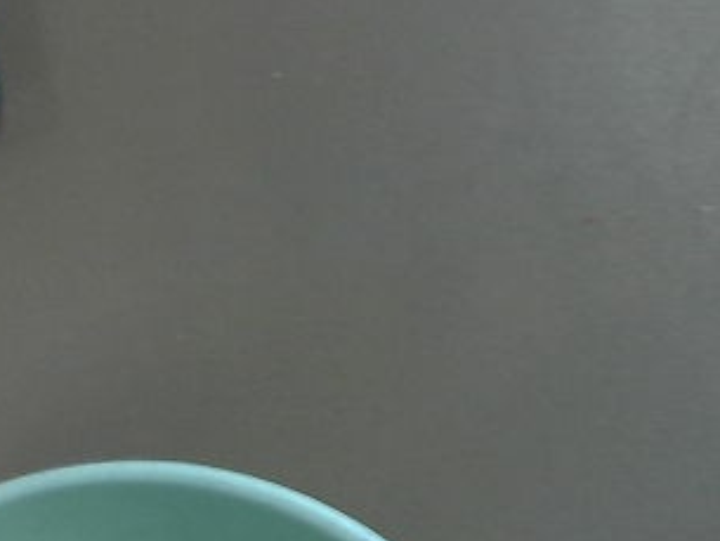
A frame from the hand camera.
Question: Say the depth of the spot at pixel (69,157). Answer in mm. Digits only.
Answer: 294

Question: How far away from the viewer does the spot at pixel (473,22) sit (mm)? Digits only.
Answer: 275

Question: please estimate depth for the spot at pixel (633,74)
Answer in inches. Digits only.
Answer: 10.1

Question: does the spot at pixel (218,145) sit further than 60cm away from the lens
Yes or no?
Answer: No.

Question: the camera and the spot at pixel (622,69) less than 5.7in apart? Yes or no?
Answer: No.

